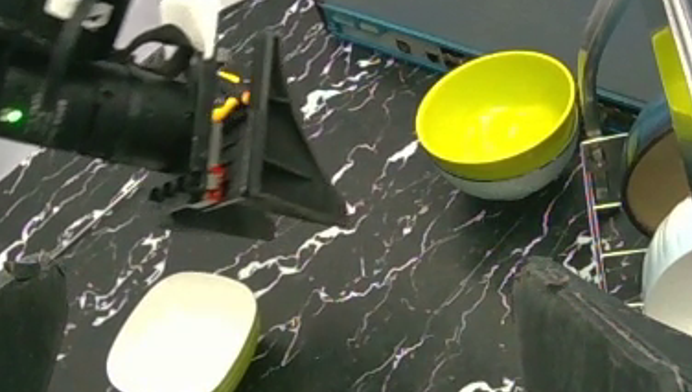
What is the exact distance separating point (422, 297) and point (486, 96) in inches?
6.33

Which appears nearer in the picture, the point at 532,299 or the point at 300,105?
the point at 532,299

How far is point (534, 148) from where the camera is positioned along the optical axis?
0.524 metres

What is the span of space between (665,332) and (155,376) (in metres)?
0.484

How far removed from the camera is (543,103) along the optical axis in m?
0.591

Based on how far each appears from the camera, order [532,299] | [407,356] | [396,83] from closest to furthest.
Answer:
[532,299] → [407,356] → [396,83]

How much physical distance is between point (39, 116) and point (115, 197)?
1.143 feet

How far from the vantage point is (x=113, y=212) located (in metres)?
0.746

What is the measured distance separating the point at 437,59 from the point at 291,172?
293 mm

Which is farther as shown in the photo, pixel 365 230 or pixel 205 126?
pixel 365 230

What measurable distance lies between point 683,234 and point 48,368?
1.053 feet

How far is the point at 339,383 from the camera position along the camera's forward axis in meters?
0.546

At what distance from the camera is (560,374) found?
0.122 metres

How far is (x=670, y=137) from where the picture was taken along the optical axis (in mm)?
408

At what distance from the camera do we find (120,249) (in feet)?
2.324

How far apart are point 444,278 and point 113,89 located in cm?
27.0

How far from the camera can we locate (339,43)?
80.4cm

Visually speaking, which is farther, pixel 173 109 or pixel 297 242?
pixel 297 242

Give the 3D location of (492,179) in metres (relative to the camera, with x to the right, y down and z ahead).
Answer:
(0.100, -0.012, 0.550)

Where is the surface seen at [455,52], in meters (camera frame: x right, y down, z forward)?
(0.093, -0.122, 0.681)

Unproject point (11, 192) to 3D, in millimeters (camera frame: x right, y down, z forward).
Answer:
(-348, -4, 821)

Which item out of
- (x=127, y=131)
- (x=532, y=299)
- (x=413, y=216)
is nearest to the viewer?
(x=532, y=299)

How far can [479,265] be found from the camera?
22.58 inches
